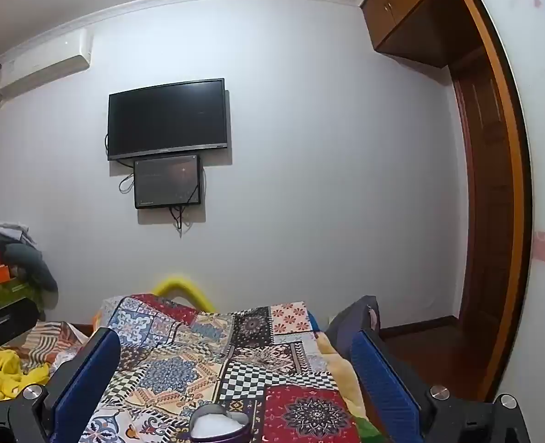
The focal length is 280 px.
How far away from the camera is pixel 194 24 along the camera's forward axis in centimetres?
156.1

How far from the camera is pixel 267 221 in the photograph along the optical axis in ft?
5.469

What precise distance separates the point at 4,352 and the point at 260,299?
4.582 ft

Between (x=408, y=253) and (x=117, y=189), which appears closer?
(x=117, y=189)

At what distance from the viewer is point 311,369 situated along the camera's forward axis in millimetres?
628

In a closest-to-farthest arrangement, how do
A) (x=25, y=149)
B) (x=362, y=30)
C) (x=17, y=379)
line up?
(x=17, y=379) → (x=25, y=149) → (x=362, y=30)

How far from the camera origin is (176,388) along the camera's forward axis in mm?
462

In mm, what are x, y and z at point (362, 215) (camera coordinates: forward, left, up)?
(1736, -567, 48)

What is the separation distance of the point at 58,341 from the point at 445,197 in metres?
2.475

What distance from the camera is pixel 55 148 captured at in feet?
4.835

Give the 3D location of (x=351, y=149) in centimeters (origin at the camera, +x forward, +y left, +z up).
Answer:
(171.0, -50.3, 45.6)

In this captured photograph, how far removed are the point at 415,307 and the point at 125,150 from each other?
2.205 metres

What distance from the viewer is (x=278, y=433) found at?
356mm

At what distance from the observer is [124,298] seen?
2.811ft

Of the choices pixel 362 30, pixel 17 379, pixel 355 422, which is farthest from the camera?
pixel 362 30

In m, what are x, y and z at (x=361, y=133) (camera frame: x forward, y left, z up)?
(1.716, -0.583, 0.571)

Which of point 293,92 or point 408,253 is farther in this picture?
point 408,253

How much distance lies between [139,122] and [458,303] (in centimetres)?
258.4

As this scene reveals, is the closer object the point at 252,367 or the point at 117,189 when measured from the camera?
the point at 252,367

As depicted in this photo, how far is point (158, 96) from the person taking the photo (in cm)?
149.0

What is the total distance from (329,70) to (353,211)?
942 mm

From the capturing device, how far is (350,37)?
1.688 m

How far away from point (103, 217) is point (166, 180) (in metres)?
0.493
